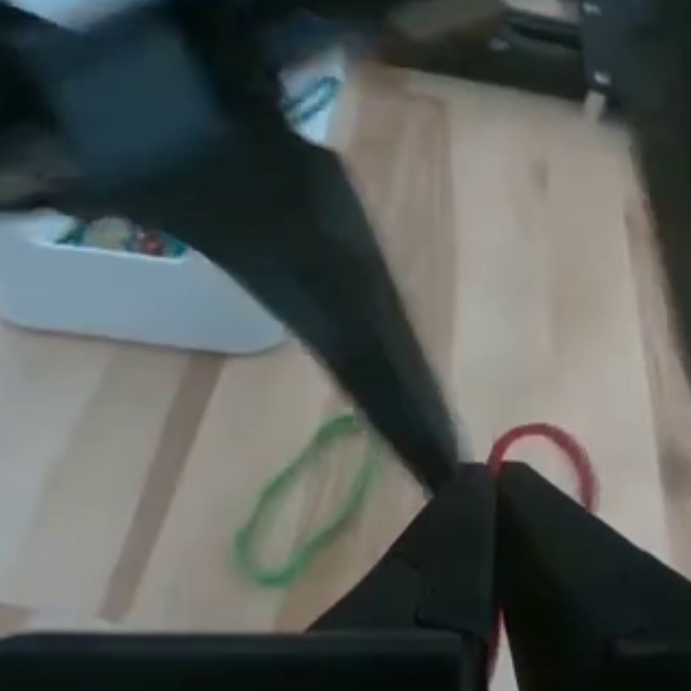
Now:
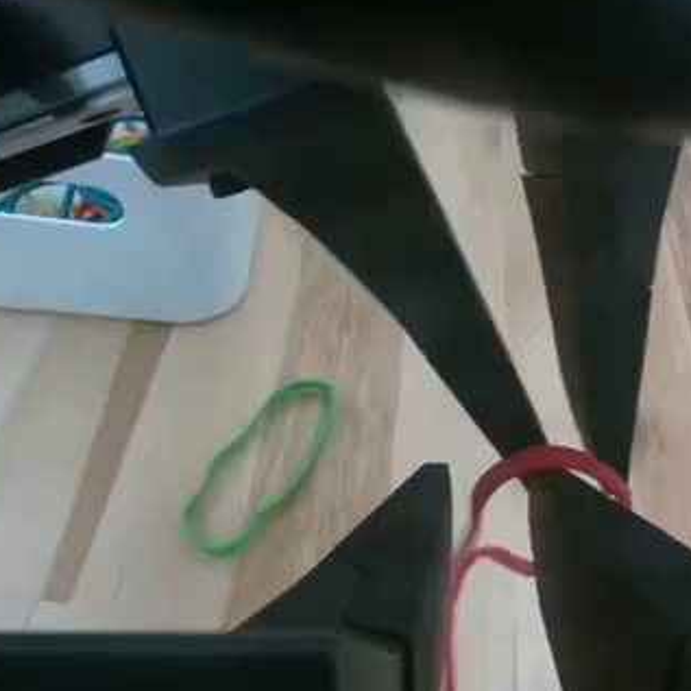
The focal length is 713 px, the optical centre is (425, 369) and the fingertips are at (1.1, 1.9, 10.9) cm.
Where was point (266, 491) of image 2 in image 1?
[314, 523]
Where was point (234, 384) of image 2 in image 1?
[285, 415]
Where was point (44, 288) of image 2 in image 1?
[105, 317]
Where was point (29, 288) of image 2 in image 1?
[96, 317]
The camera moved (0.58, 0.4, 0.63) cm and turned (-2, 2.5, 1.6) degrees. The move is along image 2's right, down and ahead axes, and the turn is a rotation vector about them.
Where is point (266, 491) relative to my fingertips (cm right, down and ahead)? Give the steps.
In image 1: (314, 523)
Lens distortion: small
Without the rotation = (314, 523) rotated by (2, -2.5, -1.6) degrees = (287, 502)
Disparity in x = 287 − 266 = 21 px
Pixels from centre = 287 − 425 = -138 px
Depth = (focal length × move right − pixels from centre × move ahead) / disparity = (713 × 0.58 − (-138) × 0.63) / 21 = (413.54 − (-86.94)) / 21 = 500.48 / 21 = 23.8 cm
Right of the camera = (x − centre x) × depth / focal length = (266 − 425) × 23.8 / 713 = -5.3 cm
Down from the camera = (y − centre y) × depth / focal length = (491 − 369) × 23.8 / 713 = 4.1 cm
From the fingertips = (right, down, depth) − fingertips = (-5.3, 4.1, 23.8) − (1.1, 1.9, 10.9) = (-6.4, 2.2, 12.9) cm
Between the fingers? no
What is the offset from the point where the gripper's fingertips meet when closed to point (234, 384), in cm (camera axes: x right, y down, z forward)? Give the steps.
In image 1: (285, 415)
Lens distortion: small
Without the rotation = (285, 415) rotated by (2, -2.5, -1.6) degrees = (254, 395)
Disparity in x = 254 − 234 = 20 px
Pixels from centre = 254 − 425 = -171 px
Depth = (focal length × move right − pixels from centre × move ahead) / disparity = (713 × 0.58 − (-171) × 0.63) / 20 = (413.54 − (-107.73)) / 20 = 521.27 / 20 = 26.1 cm
Right of the camera = (x − centre x) × depth / focal length = (234 − 425) × 26.1 / 713 = -7.0 cm
Down from the camera = (y − centre y) × depth / focal length = (384 − 369) × 26.1 / 713 = 0.5 cm
From the fingertips = (right, down, depth) − fingertips = (-7.0, 0.5, 26.1) − (1.1, 1.9, 10.9) = (-8.1, -1.4, 15.2) cm
Between the fingers? no
